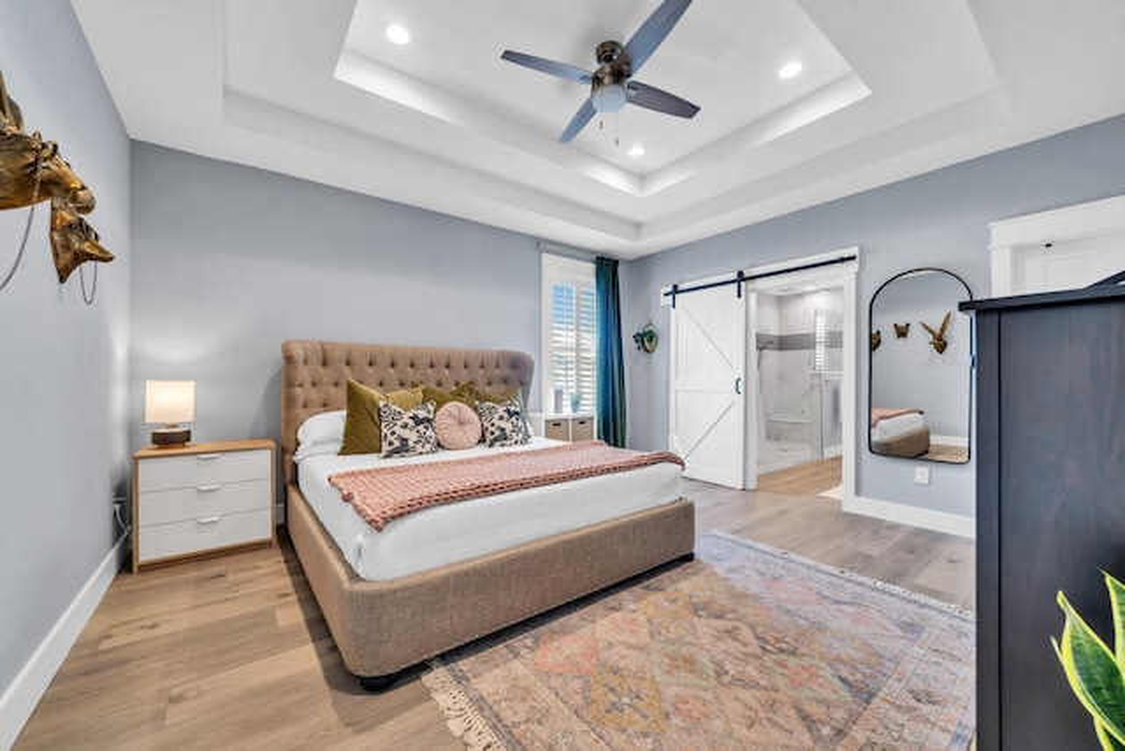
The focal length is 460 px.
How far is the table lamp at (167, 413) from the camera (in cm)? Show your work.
Opposite edges: (170, 380), (170, 446)
True span: about 38.5 cm
Span in the image = 446 - 380 = 66 px
Distance = focal length * true span / span in the image = 460 * 38.5 / 66 = 268.3 cm
